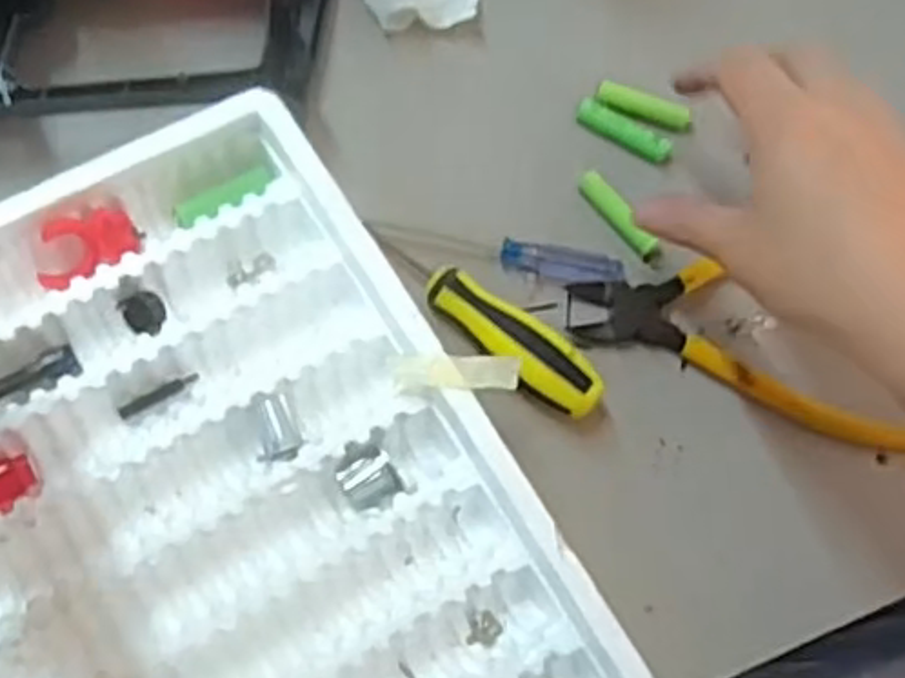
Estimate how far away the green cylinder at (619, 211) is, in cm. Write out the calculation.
Edges: (581, 175), (659, 257)
Real size ≈ 4.8 cm
Apparent size = √((659 - 581)² + (257 - 175)²) = 113 px
Focal length ≈ 1040 px
Depth = focal length × real size / apparent size = 1040 × 4.8 / 113 = 44.2 cm
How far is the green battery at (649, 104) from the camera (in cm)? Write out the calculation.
Edges: (596, 91), (692, 123)
Real size ≈ 4.5 cm
Apparent size = √((692 - 596)² + (123 - 91)²) = 101 px
Depth = focal length × real size / apparent size = 1040 × 4.5 / 101 = 46.3 cm
